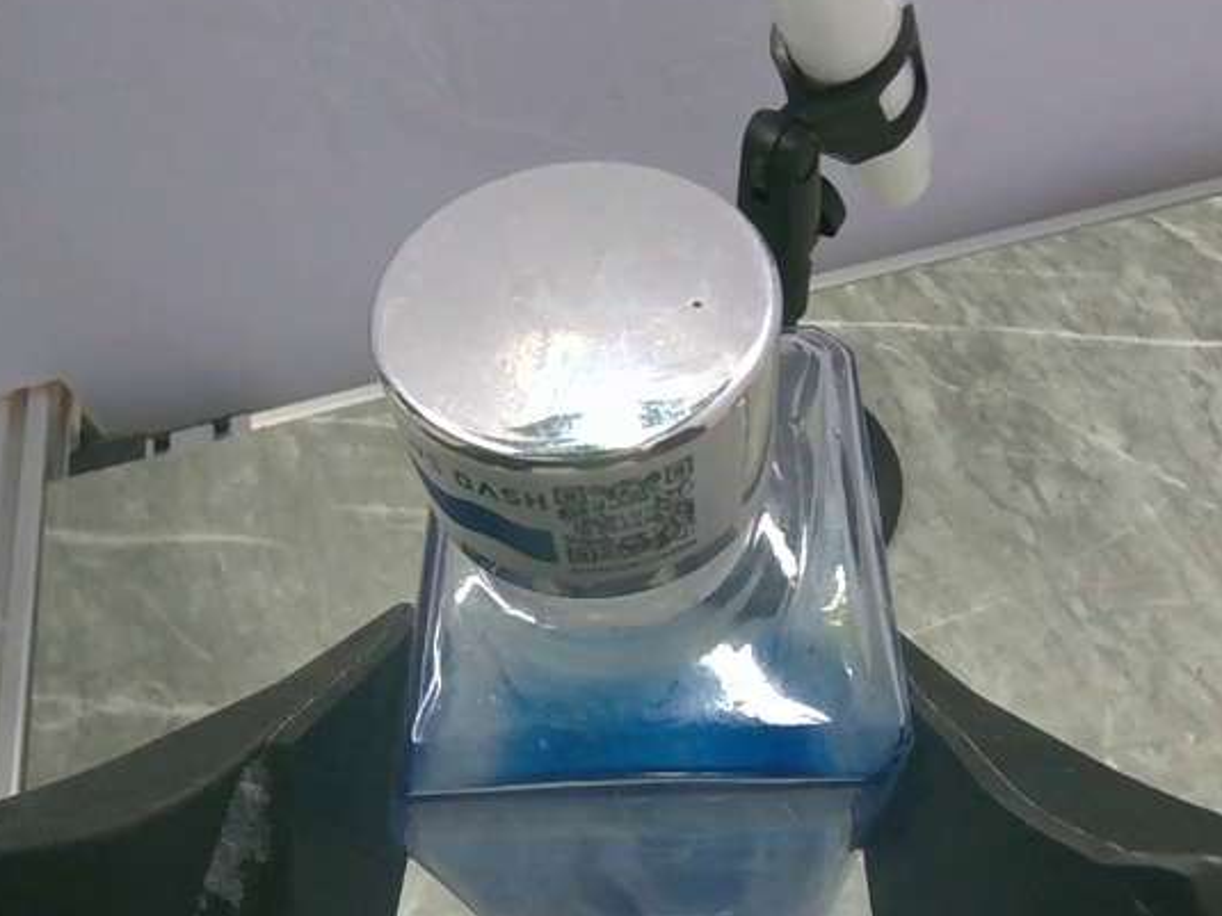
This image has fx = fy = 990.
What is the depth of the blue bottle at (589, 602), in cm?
10.5
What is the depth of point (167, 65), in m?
0.36
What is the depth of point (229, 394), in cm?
51.0
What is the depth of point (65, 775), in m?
0.39
